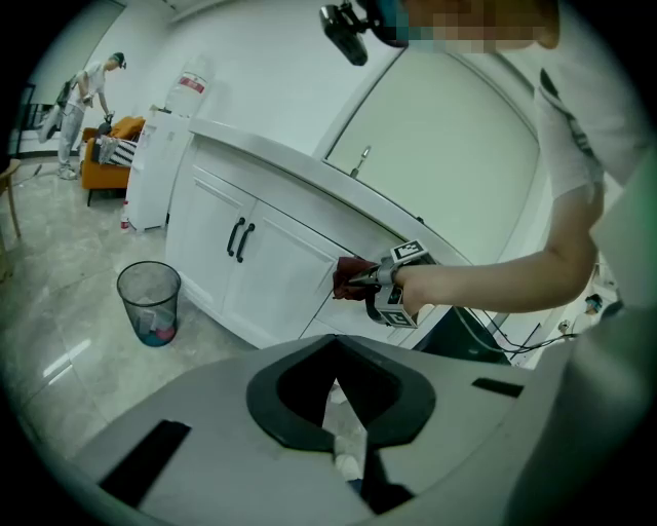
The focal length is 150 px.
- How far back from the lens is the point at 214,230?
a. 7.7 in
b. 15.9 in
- b
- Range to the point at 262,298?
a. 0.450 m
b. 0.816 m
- a
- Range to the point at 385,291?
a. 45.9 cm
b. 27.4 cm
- b
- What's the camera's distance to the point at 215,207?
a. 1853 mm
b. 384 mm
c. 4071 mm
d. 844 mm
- b
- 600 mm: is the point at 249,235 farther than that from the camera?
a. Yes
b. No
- b
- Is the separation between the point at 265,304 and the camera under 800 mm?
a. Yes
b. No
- a
